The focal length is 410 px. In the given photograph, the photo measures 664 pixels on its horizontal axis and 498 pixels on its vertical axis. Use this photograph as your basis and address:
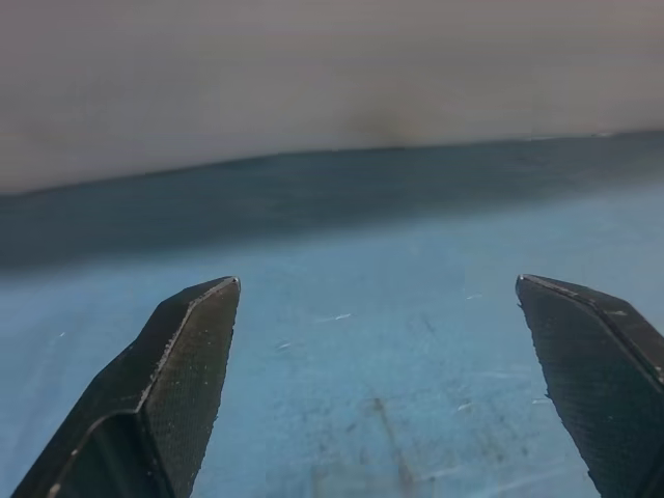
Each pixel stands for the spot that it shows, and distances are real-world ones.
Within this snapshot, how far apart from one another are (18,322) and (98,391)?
0.832 feet

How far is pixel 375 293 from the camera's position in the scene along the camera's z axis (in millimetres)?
279

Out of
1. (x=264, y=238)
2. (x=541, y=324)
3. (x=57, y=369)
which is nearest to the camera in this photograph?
(x=541, y=324)

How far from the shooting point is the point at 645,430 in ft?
0.206

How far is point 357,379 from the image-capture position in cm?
21.8

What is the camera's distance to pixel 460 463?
0.179 metres

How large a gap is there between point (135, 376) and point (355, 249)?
26.7cm

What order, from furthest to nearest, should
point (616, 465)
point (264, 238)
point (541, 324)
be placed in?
1. point (264, 238)
2. point (541, 324)
3. point (616, 465)

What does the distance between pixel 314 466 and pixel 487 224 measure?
0.260 m

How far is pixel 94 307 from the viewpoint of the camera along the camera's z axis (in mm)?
267

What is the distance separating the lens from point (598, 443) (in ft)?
0.243

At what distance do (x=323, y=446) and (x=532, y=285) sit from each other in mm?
132

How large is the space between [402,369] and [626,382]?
16.3 cm

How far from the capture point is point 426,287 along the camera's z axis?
285 mm

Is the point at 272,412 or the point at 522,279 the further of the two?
the point at 272,412

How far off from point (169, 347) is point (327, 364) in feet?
0.539

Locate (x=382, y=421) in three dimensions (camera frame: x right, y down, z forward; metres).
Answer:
(0.022, 0.081, 0.196)

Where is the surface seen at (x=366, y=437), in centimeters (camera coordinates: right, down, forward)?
(1.4, 8.5, 18.9)

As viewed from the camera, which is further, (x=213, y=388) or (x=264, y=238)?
(x=264, y=238)

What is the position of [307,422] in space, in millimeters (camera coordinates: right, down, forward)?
(-14, 81, 196)

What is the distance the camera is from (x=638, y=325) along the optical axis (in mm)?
70

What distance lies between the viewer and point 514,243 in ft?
1.098

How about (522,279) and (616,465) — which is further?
(522,279)
